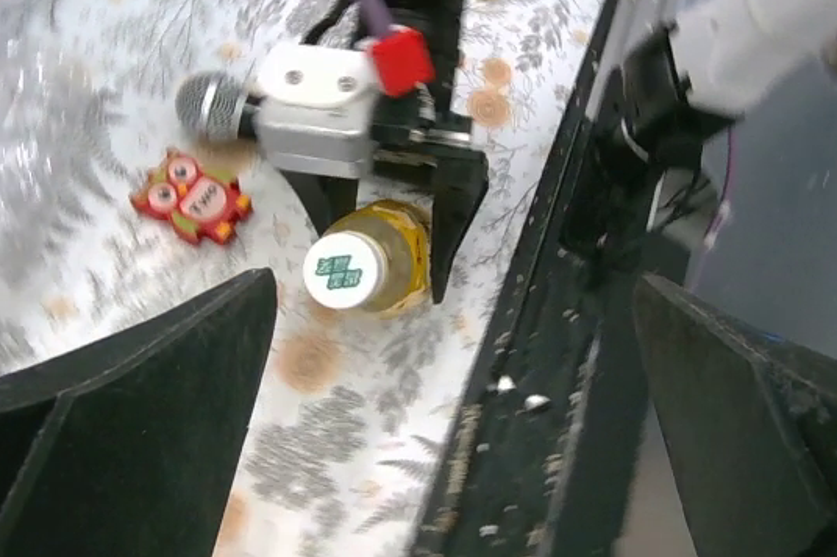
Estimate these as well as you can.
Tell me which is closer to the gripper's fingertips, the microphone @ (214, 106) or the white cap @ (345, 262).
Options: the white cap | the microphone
the white cap
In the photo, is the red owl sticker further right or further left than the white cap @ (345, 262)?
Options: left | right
left
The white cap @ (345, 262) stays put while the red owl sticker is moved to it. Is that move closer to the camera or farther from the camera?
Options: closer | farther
closer
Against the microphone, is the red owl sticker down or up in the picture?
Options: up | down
down
